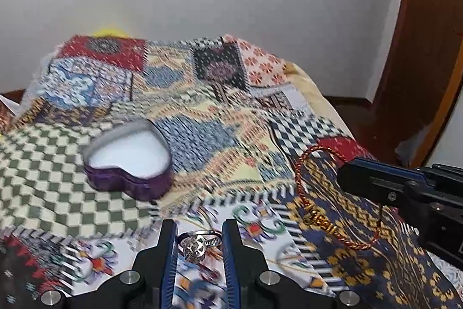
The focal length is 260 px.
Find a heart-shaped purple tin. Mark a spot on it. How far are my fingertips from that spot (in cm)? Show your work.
Where the fingertips would meet: at (200, 230), depth ~ 13.1 cm
Heart-shaped purple tin: at (130, 142), depth ~ 30.2 cm
Ahead = object depth - fingertip depth = 30.2 - 13.1 = 17.1 cm
Right of the fingertips ~ -8.3 cm
Down from the fingertips ~ -5.8 cm
Straight-line distance = sqrt(ahead**2 + right**2 + down**2) = sqrt(17.1**2 + (-8.3)**2 + (-5.8)**2) = 19.9 cm
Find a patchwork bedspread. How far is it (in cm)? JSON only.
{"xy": [26, 226], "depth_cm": 20.7}
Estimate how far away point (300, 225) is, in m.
0.217
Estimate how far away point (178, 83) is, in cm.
63.1
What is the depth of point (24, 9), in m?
1.012
